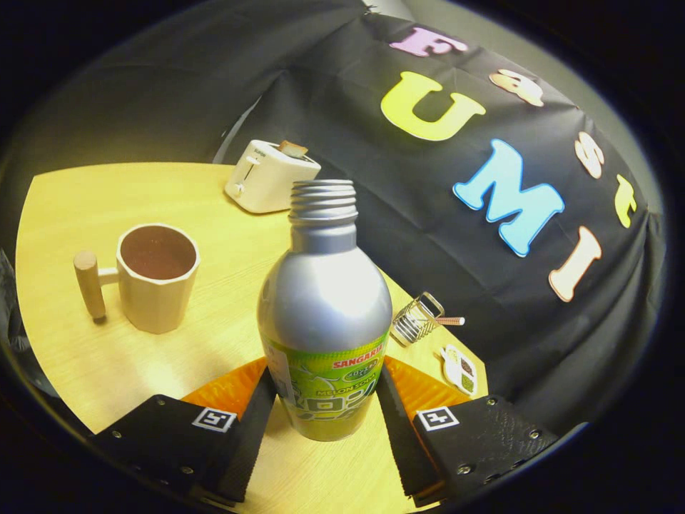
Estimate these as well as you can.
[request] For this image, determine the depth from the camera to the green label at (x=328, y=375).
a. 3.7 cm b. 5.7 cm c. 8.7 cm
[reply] c
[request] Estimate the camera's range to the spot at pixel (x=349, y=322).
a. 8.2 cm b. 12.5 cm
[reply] a
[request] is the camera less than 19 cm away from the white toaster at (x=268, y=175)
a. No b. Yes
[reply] a
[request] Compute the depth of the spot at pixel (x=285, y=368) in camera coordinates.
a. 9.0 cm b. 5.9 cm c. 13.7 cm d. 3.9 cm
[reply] a
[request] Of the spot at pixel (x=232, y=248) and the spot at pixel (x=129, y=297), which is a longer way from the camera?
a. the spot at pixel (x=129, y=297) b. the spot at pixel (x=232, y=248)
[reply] b
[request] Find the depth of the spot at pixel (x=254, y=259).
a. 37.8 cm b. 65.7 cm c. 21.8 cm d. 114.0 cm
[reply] a
